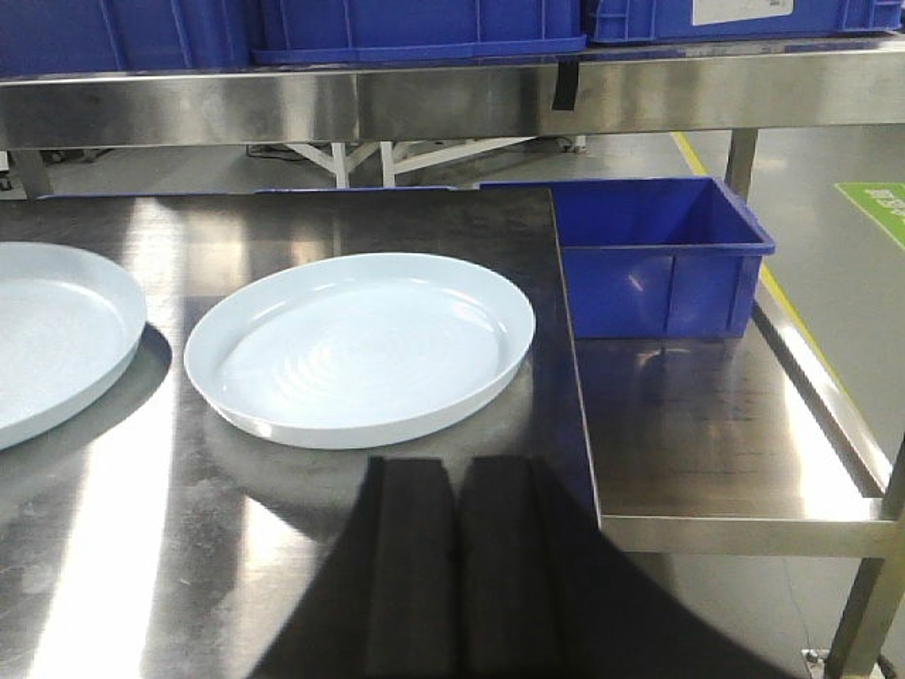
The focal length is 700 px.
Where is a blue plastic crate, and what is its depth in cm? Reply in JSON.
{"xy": [306, 31], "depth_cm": 73.5}
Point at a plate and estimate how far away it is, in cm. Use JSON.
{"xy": [359, 350], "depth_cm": 38.7}
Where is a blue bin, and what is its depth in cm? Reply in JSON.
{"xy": [645, 232], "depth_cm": 109.0}
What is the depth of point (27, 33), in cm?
65.7
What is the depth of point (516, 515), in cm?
9.7
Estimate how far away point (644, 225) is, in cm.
107.9
